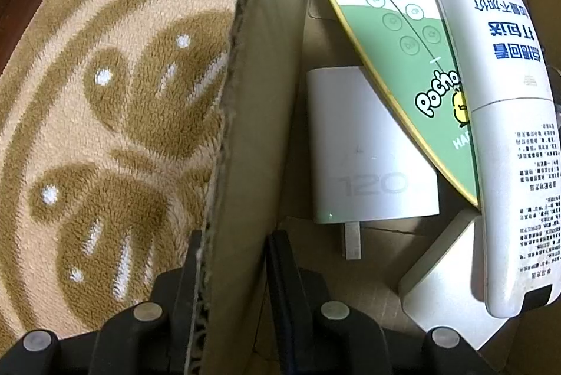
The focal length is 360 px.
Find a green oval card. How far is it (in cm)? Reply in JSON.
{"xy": [390, 41], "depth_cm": 12.9}
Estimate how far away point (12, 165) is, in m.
0.206
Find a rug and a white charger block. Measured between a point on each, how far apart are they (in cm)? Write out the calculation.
Rug: at (101, 94), depth: about 20.2 cm
White charger block: at (360, 165), depth: about 13.0 cm
Difference across the image: about 13.1 cm
Depth difference = 20.2 - 13.0 = 7.2 cm
Straight-line distance = sqrt(difference across the image^2 + depth difference^2) = sqrt(13.1^2 + 7.2^2) = 14.9 cm
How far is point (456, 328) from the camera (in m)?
0.113
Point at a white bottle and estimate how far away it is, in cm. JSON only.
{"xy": [508, 129], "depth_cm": 10.2}
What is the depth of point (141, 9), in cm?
21.1
